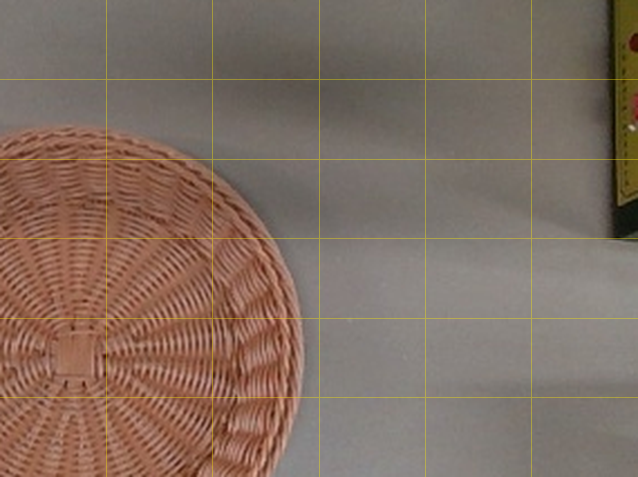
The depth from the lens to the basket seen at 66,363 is fifty-six centimetres.
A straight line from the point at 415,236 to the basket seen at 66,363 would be twenty-six centimetres long.
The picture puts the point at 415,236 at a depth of sixty-five centimetres.
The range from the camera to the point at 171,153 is fifty-six centimetres.
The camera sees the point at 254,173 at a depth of sixty-three centimetres.
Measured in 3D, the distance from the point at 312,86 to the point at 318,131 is four centimetres.
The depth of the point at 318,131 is sixty-five centimetres.
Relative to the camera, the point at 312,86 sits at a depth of sixty-five centimetres.
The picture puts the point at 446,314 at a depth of sixty-four centimetres.
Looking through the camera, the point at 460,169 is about sixty-six centimetres away.
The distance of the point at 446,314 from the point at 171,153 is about twenty-three centimetres.
